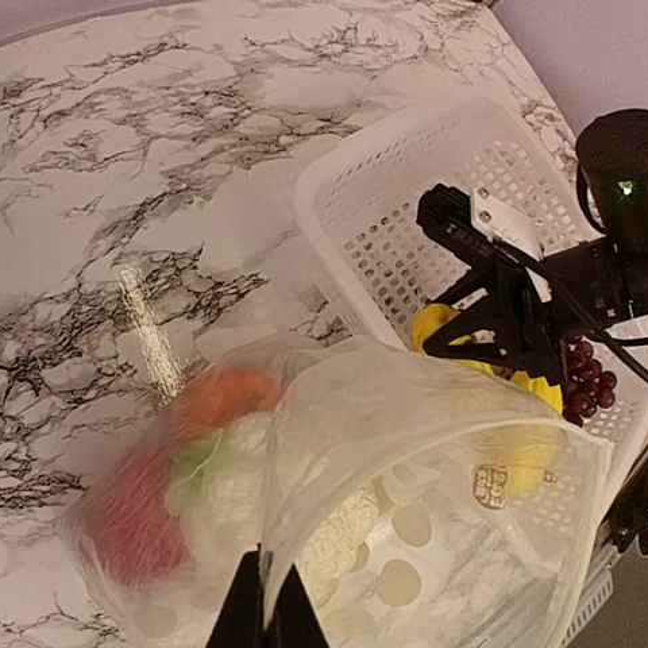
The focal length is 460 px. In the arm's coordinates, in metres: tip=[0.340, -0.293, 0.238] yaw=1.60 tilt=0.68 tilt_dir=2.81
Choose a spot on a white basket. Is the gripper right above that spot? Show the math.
White basket: pixel (466, 142)
Going straight down, the gripper lands at: (182, 473)
Error right in the picture ≈ 0.247 m
Error up in the picture ≈ 0.281 m
Picture right, in the arm's axes = (cos(yaw), sin(yaw)) = (cos(1.60), sin(1.60)) = (-0.029, 1.000)
Picture up, in the arm's axes = (-sin(yaw), cos(yaw)) = (-1.000, -0.029)
Move = error right × picture right + error up × picture up = 0.247 × (-0.029, 1.000) + 0.281 × (-1.000, -0.029) = (-0.288, 0.239) m
Target = tip + move = (0.340, -0.293) + (-0.288, 0.239) = (0.052, -0.054) m
Distance to move = √((-0.288)² + 0.239²) = 0.374 m
Lined up (within 0.02 m)? 0.374 ≥ 0.02, so no
